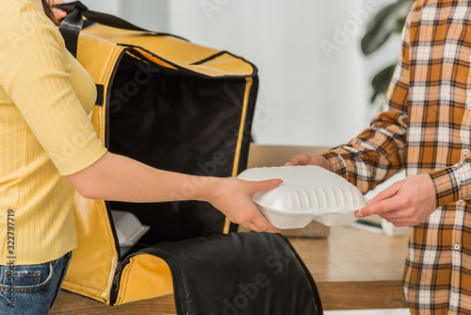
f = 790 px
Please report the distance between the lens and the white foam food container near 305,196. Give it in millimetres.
~1368 millimetres.
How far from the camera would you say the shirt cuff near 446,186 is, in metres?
~1.497 metres.
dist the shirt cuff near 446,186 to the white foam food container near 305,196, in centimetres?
~30.6 centimetres.
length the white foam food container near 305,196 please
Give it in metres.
~0.226 metres.
